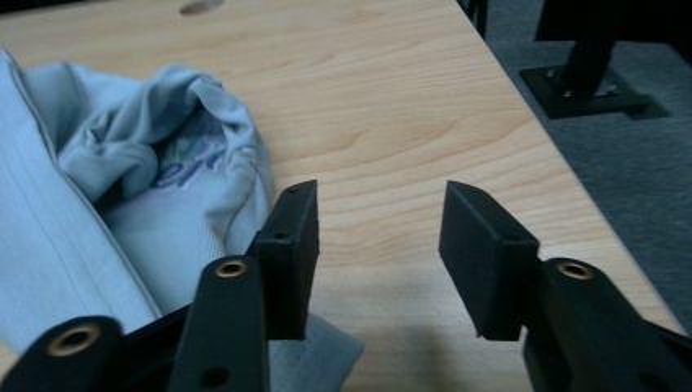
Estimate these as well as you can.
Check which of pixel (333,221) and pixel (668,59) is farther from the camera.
Pixel (668,59).
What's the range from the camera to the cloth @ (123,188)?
7 inches.
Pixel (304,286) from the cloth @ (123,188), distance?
6 inches.
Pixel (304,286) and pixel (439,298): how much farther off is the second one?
2 inches.
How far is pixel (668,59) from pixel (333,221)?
67 inches.
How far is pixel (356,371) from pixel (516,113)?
6 inches.
